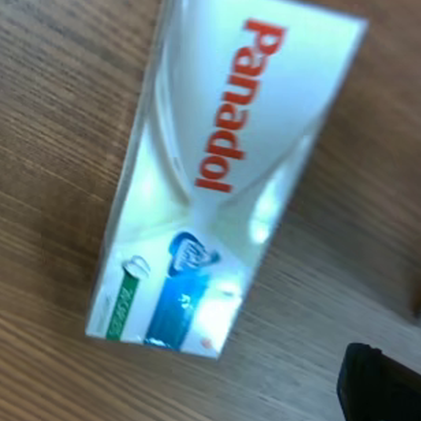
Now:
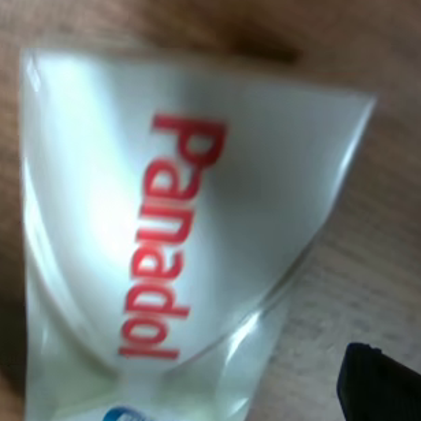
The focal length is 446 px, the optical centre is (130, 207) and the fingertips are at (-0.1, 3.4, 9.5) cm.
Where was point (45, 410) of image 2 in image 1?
[132, 233]
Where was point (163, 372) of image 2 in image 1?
[220, 203]
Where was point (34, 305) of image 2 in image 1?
[147, 144]
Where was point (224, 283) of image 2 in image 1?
[269, 135]
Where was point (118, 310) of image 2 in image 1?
[201, 149]
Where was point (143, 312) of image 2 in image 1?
[217, 152]
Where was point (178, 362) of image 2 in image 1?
[230, 195]
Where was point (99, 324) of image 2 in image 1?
[187, 159]
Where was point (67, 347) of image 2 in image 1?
[163, 177]
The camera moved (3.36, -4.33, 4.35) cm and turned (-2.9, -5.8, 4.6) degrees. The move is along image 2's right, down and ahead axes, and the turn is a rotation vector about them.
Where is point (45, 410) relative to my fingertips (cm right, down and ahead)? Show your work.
Match in image 1: (132, 233)
Lens distortion: small
Without the rotation = (132, 233) rotated by (2.9, 5.8, -4.6) degrees = (178, 208)
Disparity in y = 208 - 410 = -202 px
Pixels from centre = 208 - 207 = 1 px
Depth = (focal length * move down - pixels from centre * move ahead) / disparity = (446 * (-4.33) - 1 * 4.35) / (-202) = (-1931.18 - 4.35) / (-202) = -1935.53 / (-202) = 9.6 cm
Right of the camera = (x - centre x) * depth / focal length = (45 - 130) * 9.6 / 446 = -1.8 cm
Down from the camera = (y - centre y) * depth / focal length = (410 - 207) * 9.6 / 446 = 4.4 cm
Offset = (right, down, depth) - fingertips = (-1.8, 4.4, 9.6) - (-0.1, 3.4, 9.5) = (-1.7, 1.0, 0.1) cm
Between the fingers? yes
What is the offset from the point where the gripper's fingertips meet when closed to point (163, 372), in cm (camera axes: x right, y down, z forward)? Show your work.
Match in image 1: (220, 203)
Lens distortion: small
Without the rotation = (220, 203) rotated by (2.9, 5.8, -4.6) degrees = (267, 171)
Disparity in y = 171 - 372 = -201 px
Pixels from centre = 171 - 207 = -36 px
Depth = (focal length * move down - pixels from centre * move ahead) / disparity = (446 * (-4.33) - (-36) * 4.35) / (-201) = (-1931.18 - (-156.6)) / (-201) = -1774.58 / (-201) = 8.8 cm
Right of the camera = (x - centre x) * depth / focal length = (163 - 130) * 8.8 / 446 = 0.7 cm
Down from the camera = (y - centre y) * depth / focal length = (372 - 207) * 8.8 / 446 = 3.3 cm
Offset = (right, down, depth) - fingertips = (0.7, 3.3, 8.8) - (-0.1, 3.4, 9.5) = (0.8, -0.1, -0.7) cm
Between the fingers? yes
